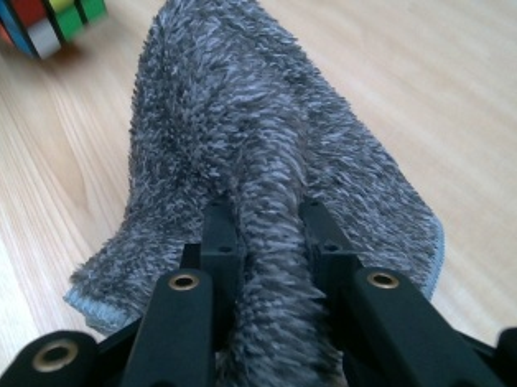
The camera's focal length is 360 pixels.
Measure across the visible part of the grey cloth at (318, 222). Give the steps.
Real span ≈ 13.5 cm
Edge pixels: (129, 162), (441, 261)
Apparent span = √((441 - 129)² + (261 - 162)²) = 327 px
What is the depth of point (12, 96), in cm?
21.7
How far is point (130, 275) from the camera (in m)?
0.114
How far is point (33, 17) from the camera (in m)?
0.198
